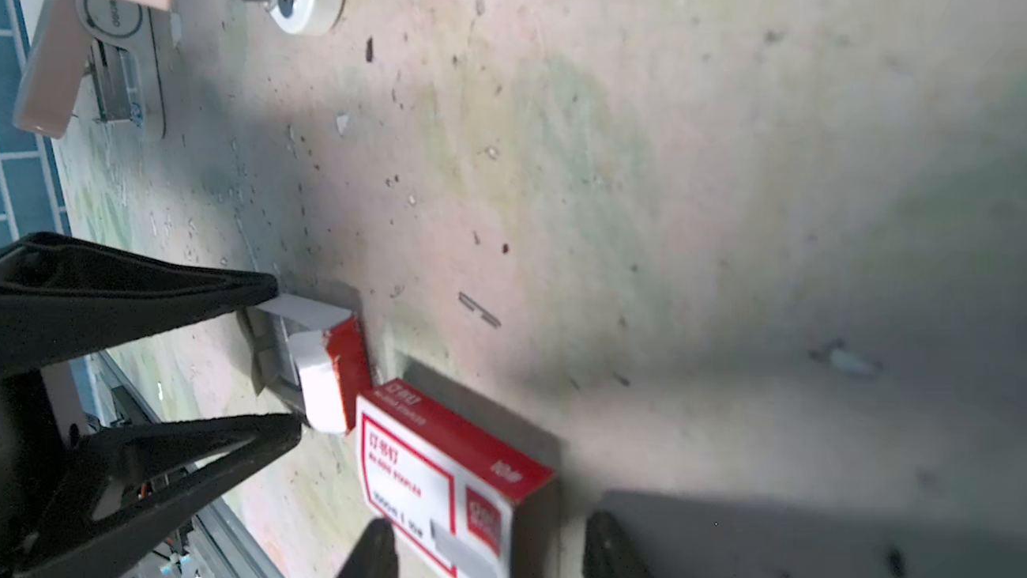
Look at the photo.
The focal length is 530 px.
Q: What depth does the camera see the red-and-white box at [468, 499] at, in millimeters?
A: Its depth is about 98 millimeters.
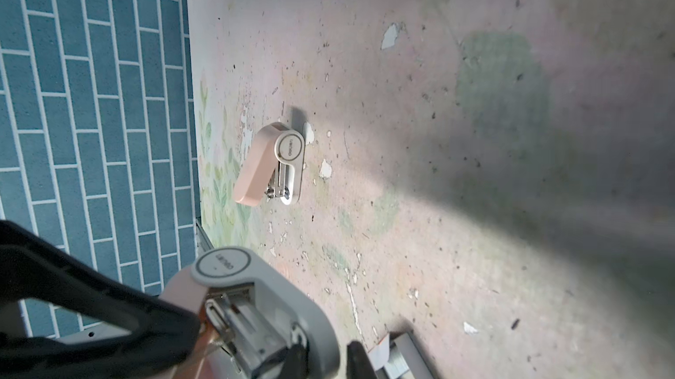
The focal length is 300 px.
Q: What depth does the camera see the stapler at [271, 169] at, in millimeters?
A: Its depth is about 237 millimeters.
